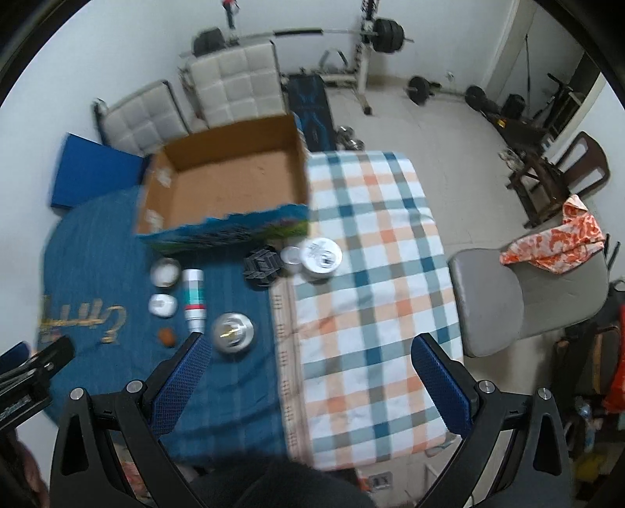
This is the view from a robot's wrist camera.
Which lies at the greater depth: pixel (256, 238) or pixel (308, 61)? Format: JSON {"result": "pixel (308, 61)"}
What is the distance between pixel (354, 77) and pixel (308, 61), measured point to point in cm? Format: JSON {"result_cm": 43.2}
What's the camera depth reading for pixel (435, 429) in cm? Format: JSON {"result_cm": 33.5}
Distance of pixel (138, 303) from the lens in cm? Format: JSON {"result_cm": 42.6}
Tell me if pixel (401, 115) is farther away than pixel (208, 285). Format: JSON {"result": true}
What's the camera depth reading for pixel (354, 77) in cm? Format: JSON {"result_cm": 162.5}
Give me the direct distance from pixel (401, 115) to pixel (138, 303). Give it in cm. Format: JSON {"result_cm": 212.7}
